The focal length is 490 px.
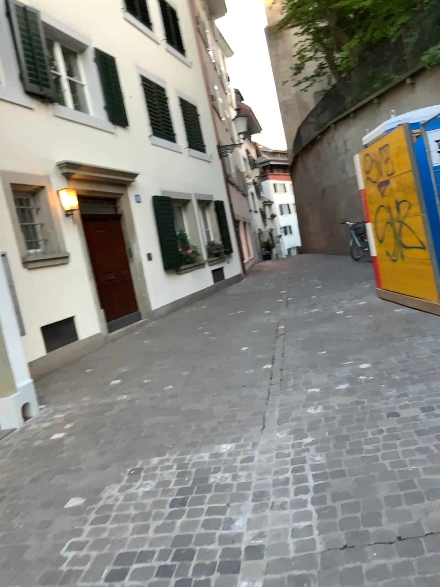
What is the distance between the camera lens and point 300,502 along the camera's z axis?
241 cm

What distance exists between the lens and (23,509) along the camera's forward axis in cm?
288

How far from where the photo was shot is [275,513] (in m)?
2.36

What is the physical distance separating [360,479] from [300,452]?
20.0 inches

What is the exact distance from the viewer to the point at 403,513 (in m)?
2.13

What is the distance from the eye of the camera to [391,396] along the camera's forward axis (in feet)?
11.2

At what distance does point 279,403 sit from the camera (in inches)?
150

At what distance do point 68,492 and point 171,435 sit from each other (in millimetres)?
846

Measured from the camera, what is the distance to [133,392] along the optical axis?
190 inches

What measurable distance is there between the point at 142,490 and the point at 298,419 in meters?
1.18

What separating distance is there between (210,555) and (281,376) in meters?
2.46

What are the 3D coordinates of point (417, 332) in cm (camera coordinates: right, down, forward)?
(199, 45, 492)

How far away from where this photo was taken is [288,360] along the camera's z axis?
16.4 ft

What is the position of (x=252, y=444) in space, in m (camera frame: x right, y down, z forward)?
(0.21, 1.02, 3.17)

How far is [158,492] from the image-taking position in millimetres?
2779

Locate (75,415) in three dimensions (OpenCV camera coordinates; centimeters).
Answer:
(-129, 115, 440)
